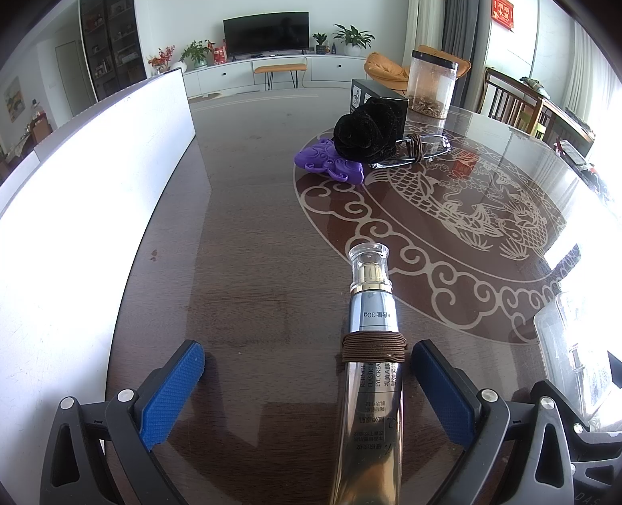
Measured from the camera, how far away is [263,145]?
0.253m

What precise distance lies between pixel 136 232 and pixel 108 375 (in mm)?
108

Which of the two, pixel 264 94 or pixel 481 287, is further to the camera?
pixel 264 94

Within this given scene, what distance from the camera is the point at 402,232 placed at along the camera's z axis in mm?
168

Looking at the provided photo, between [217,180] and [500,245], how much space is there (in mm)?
256

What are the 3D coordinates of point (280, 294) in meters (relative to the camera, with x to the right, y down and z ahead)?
(-0.017, 0.023, 0.136)

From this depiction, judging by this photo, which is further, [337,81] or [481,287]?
[337,81]

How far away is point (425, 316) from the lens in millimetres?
127

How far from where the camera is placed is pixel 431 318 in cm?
12.6

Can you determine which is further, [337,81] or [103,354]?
[337,81]

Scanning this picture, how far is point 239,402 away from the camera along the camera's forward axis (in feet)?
0.320

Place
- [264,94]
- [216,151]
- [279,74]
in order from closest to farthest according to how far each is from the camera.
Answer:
[216,151] → [264,94] → [279,74]

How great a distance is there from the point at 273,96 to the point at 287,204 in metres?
0.348

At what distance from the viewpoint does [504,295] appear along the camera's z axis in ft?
0.440

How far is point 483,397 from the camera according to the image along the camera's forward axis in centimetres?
5.9

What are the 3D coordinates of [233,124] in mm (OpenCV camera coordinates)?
(-108, -184, 306)

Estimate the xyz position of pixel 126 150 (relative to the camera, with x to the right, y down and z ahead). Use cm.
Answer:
(-13.7, -8.1, 13.6)

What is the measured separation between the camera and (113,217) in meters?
0.125

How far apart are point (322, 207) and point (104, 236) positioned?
0.155 m

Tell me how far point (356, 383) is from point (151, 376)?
0.081m

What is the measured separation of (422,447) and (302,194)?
0.188 meters

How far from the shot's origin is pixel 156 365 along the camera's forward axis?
105 mm

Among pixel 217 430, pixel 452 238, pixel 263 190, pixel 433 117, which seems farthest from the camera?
pixel 433 117
